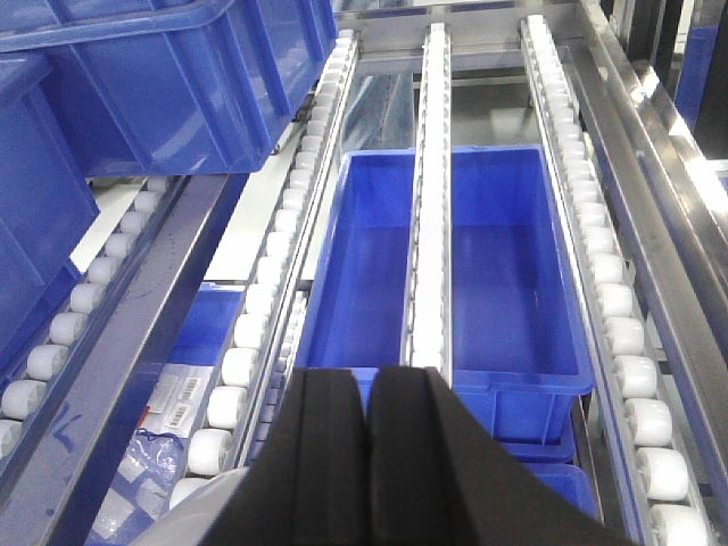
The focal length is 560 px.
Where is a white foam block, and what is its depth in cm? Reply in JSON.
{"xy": [24, 395], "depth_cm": 41.5}
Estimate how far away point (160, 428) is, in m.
1.036
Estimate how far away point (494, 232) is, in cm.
104.5
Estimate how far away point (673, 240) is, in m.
0.490
